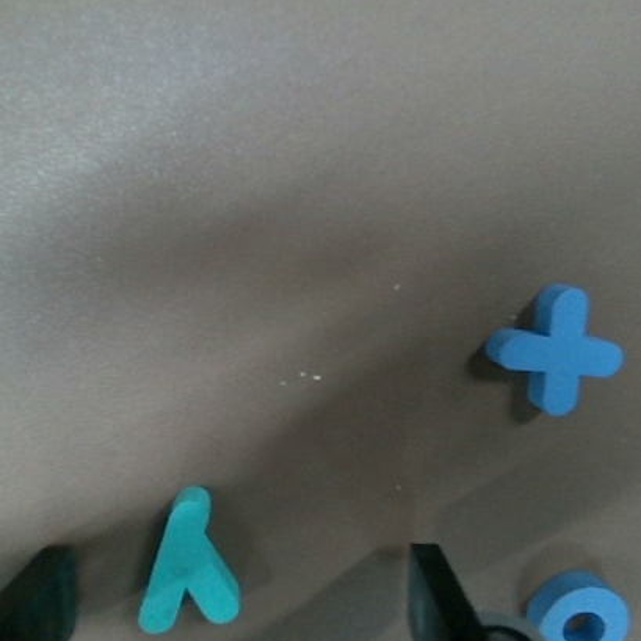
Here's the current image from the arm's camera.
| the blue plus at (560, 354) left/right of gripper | right |
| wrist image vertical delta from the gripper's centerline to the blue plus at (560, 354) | up: 0.059 m |
